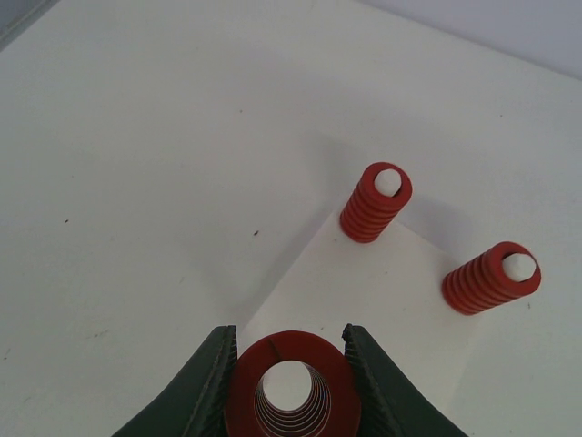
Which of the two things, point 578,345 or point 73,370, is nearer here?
point 73,370

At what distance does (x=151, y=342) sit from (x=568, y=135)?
1.288 ft

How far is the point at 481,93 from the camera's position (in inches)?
13.32

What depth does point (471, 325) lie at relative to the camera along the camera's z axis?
0.234 meters

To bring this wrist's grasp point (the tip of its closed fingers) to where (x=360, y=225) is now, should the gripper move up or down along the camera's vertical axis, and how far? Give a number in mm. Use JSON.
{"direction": "up", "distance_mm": 32}

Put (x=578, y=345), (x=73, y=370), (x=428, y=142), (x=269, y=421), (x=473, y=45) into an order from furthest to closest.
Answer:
(x=473, y=45) > (x=428, y=142) > (x=578, y=345) > (x=73, y=370) > (x=269, y=421)

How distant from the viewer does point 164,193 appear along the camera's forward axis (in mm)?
252

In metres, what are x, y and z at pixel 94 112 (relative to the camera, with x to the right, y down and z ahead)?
(-0.152, -0.085, 0.274)

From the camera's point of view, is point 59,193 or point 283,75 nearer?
point 59,193

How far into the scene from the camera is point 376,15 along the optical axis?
0.370 m

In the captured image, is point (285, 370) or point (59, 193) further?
point (59, 193)

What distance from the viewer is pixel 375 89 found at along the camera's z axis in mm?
323

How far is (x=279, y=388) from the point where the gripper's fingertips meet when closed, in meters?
0.121

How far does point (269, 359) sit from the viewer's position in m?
0.075

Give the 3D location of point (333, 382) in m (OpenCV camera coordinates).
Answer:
(0.008, 0.028, 0.063)

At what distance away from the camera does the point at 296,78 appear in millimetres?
316

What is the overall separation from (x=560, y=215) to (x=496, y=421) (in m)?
0.175

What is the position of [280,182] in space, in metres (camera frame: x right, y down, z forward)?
(-0.007, -0.030, 0.267)

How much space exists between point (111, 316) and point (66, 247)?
0.184ft

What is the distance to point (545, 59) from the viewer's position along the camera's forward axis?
372mm

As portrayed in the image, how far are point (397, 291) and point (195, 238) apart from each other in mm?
138

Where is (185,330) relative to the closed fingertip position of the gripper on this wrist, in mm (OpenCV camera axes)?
(-64, 31, 119)

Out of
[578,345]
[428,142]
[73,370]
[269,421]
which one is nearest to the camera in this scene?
[269,421]

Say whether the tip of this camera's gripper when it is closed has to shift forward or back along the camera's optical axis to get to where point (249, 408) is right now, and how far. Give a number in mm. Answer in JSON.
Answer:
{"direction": "back", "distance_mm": 40}

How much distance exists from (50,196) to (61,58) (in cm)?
13.2

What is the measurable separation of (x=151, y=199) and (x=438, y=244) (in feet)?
0.685

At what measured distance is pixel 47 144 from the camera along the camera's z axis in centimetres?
25.7
